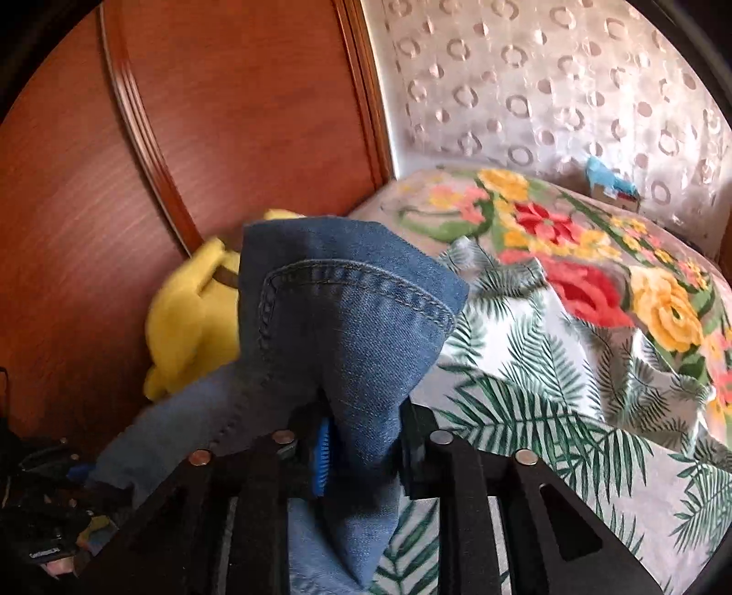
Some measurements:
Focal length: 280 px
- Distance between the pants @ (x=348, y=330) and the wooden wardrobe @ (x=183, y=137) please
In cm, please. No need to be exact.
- Roughly 57 cm
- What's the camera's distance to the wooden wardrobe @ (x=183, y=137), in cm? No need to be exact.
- Roughly 40 cm
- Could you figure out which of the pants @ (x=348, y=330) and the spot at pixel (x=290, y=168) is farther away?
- The spot at pixel (x=290, y=168)
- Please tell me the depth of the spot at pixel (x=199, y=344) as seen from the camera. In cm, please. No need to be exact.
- Roughly 33 cm
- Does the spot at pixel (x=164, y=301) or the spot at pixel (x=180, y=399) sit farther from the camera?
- The spot at pixel (x=164, y=301)
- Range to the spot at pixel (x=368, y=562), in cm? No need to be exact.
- Roughly 10 cm
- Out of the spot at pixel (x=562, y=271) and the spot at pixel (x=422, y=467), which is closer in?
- The spot at pixel (x=422, y=467)
